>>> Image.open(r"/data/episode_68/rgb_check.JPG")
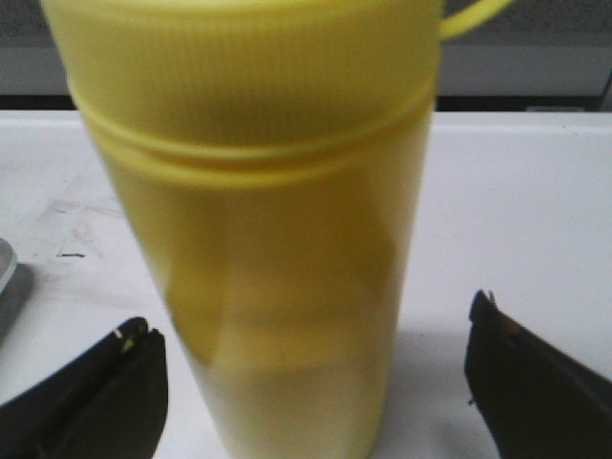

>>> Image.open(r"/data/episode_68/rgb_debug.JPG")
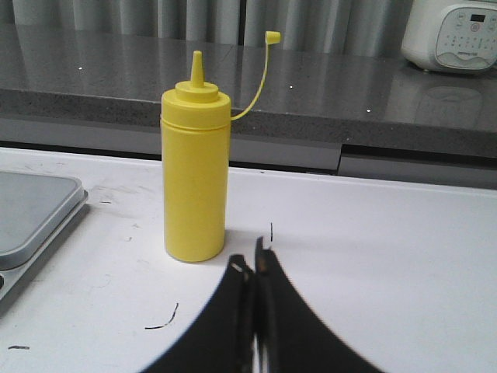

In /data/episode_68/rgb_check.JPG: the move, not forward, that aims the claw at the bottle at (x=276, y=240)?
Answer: It needs 0.7 cm to the left and 4.0 cm up.
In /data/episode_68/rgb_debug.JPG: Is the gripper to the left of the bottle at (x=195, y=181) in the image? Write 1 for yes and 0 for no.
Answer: 0
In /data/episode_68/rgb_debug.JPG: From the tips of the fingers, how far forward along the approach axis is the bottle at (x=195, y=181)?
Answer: 22.3 cm more.
